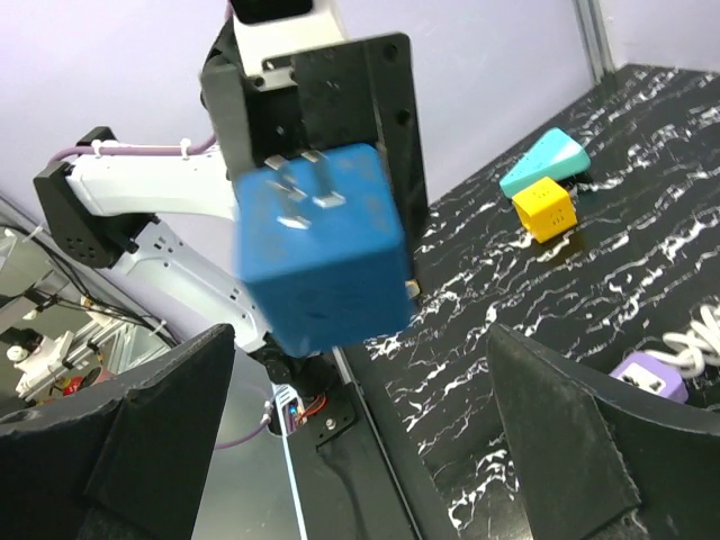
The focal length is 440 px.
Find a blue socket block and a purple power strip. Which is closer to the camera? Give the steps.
Blue socket block: at (326, 281), depth ≈ 15.4 cm
Purple power strip: at (641, 370), depth ≈ 40.5 cm
Depths: 15.4 < 40.5
Closer: blue socket block
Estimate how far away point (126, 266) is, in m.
0.487
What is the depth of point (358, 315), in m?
0.173
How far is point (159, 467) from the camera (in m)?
0.093
